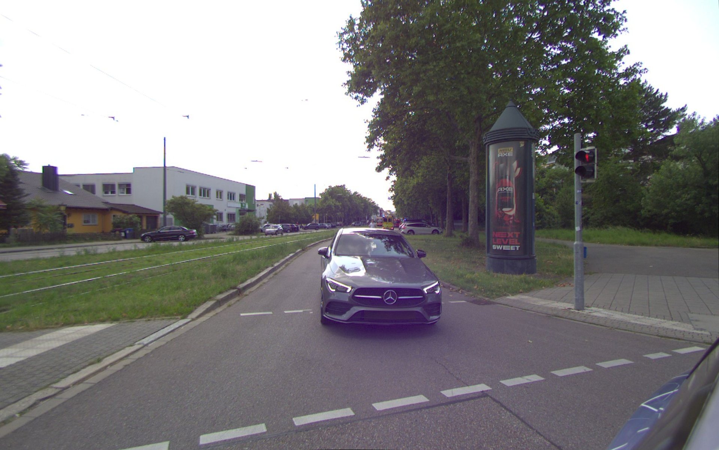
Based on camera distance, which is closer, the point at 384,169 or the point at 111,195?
the point at 384,169

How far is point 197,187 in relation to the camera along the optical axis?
5863 cm

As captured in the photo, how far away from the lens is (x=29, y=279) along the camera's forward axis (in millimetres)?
10380

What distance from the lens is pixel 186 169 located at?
5575 cm

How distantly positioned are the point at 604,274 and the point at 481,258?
427 centimetres

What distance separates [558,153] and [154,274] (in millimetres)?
16891

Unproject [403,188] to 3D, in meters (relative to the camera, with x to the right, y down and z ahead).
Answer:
(5.58, -3.61, 42.77)

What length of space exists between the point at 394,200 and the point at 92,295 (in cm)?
5816

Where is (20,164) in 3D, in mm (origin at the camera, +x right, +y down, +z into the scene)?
(-27957, -4482, 31086)

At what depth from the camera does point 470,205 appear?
1923 cm

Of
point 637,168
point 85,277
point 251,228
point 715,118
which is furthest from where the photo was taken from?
point 251,228

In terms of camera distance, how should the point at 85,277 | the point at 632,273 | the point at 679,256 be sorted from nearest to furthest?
the point at 85,277 < the point at 632,273 < the point at 679,256

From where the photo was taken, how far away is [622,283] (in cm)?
983

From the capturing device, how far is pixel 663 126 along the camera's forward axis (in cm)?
3819

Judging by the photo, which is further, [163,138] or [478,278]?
[163,138]

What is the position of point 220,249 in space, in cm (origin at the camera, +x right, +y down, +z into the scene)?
(-749, 156, 2075)

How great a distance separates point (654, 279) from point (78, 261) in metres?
19.4

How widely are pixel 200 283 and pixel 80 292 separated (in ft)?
7.51

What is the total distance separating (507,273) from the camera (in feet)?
34.4

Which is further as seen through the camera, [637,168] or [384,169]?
[637,168]

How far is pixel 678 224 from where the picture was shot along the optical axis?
103ft

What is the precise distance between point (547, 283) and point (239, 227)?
154 ft

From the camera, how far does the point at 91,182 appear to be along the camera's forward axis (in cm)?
5407
